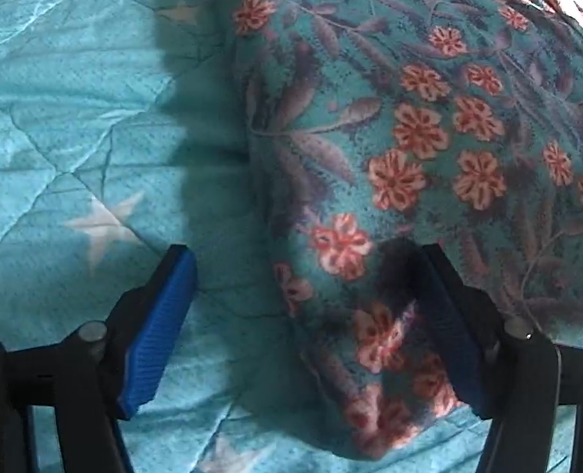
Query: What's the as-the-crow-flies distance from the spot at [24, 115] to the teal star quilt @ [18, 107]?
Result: 0.6 centimetres
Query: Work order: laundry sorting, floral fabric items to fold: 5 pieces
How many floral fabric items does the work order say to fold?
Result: 5 pieces
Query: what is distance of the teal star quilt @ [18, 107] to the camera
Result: 13.2 centimetres
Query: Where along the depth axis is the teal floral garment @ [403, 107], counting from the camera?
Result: 12.3 centimetres
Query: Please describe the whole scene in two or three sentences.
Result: A piece of teal fabric printed with reddish flowers and purplish leaves lies on a turquoise quilted cover with pale stars. Two dark gripper fingers with blue inner pads reach in from the bottom of the view, one over the quilt and the other by the floral fabric.
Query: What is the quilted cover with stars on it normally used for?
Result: Covering a bed
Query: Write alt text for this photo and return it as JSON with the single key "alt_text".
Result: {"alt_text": "Two black and blue gripper fingers near a teal floral cloth lying on a turquoise quilt with pale stars."}
